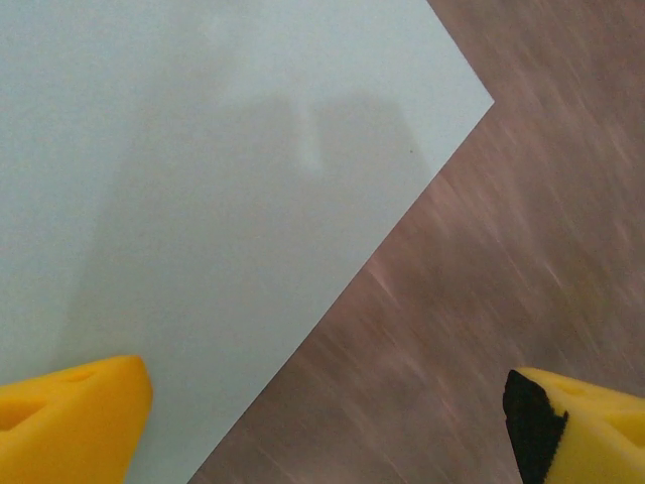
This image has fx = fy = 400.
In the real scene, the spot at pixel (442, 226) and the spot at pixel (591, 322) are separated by 9 centimetres, point to point.
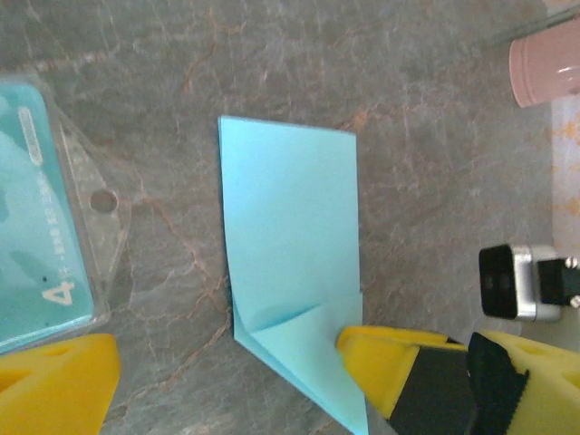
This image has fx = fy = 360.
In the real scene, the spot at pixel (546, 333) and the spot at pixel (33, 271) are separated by 23 centimetres, point to point.
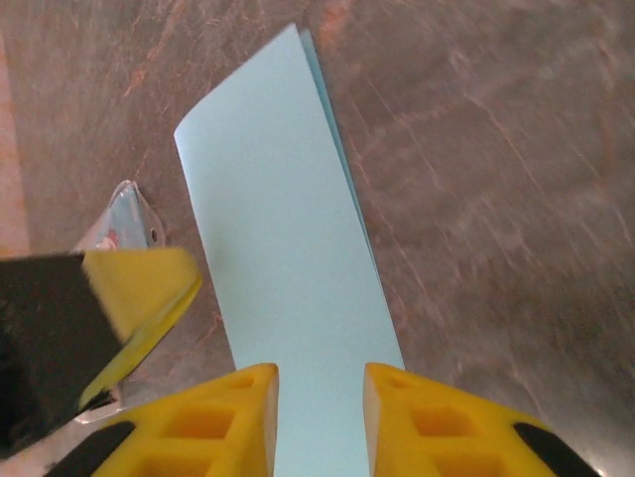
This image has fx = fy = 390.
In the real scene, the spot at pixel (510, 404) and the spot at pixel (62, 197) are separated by 43 centimetres, point to point.
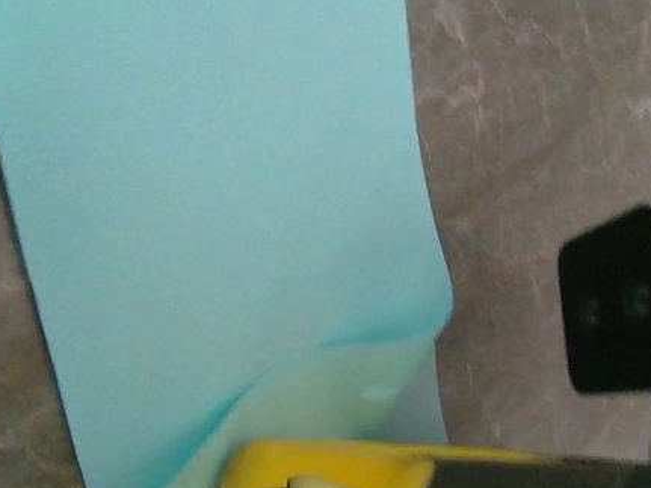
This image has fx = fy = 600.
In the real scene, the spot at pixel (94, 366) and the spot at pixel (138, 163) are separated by 3 centimetres, point to point.
